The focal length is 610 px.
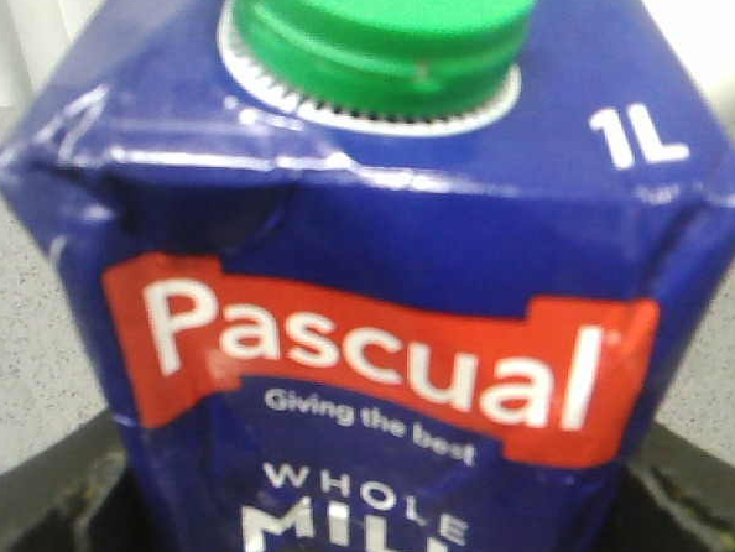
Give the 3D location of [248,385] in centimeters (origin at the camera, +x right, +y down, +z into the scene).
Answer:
(-1.2, 1.1, 6.4)

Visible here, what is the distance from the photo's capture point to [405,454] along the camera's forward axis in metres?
0.068

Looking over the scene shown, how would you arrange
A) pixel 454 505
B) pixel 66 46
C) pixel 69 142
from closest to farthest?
1. pixel 69 142
2. pixel 454 505
3. pixel 66 46

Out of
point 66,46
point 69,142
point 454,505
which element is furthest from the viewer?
point 66,46

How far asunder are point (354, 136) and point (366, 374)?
24 millimetres

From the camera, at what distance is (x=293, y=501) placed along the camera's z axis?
0.075m

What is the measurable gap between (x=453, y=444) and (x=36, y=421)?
0.262 meters

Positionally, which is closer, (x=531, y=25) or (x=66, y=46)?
(x=531, y=25)

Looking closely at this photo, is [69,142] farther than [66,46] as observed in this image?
No

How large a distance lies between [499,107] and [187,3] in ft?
0.110

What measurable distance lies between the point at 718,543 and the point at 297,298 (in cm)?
5.0

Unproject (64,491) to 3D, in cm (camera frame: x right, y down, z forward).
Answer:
(-3.3, 2.4, 6.8)

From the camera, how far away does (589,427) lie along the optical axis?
6.1 centimetres

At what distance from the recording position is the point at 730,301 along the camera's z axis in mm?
348

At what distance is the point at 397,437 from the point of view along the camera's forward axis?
6.6cm

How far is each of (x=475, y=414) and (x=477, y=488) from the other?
0.039ft

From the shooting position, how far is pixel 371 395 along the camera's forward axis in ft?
0.205

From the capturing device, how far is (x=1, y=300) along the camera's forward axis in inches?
13.11

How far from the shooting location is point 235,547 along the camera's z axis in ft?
0.268

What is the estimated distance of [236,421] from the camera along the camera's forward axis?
0.220 ft

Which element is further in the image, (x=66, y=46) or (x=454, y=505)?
(x=66, y=46)

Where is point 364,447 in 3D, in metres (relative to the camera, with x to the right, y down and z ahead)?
(0.000, 0.019, 0.068)

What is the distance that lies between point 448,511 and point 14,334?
12.04 inches
